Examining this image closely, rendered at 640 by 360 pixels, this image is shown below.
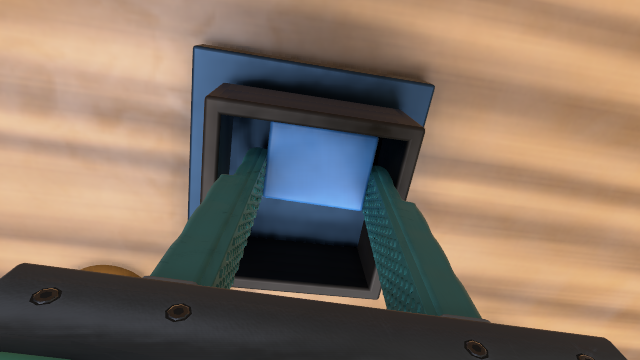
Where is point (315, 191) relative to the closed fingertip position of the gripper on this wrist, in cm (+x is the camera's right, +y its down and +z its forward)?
(0.0, 0.8, -1.2)

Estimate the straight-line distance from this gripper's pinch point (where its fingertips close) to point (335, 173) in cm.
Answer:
1.9

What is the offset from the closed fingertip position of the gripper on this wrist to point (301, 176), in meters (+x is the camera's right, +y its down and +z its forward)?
(-0.008, 0.000, -0.015)

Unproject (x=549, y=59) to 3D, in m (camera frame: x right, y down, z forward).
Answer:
(0.146, -0.077, 0.232)

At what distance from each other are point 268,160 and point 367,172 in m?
0.052

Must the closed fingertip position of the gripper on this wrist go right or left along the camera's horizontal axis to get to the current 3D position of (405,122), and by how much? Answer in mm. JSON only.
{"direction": "right", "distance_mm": 45}

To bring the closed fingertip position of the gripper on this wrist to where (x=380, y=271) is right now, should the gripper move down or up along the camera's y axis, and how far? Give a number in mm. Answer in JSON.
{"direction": "down", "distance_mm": 39}

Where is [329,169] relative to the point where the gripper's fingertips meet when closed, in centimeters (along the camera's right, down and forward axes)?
(0.7, -0.4, -1.6)

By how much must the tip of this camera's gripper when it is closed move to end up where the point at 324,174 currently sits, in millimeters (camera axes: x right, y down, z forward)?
(5, -1, -15)

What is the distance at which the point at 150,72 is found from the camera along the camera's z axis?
0.219 m

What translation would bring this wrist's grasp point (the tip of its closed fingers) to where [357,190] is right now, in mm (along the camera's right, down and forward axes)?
(23, 8, -12)

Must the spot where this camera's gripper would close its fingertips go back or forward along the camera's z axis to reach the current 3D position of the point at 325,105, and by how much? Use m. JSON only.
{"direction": "back", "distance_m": 0.020}

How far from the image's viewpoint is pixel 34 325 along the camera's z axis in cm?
6.1

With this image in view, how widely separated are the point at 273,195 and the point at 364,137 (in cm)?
5.8

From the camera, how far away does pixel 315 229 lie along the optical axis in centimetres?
24.6

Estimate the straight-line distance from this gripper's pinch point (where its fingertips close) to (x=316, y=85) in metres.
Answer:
0.052

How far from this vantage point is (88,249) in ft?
0.862

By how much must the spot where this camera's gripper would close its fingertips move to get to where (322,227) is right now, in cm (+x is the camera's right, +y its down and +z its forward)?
(0.4, 3.4, 3.7)

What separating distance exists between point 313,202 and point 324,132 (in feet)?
0.130

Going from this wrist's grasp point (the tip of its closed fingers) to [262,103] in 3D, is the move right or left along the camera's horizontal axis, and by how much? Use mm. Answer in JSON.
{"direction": "left", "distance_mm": 24}
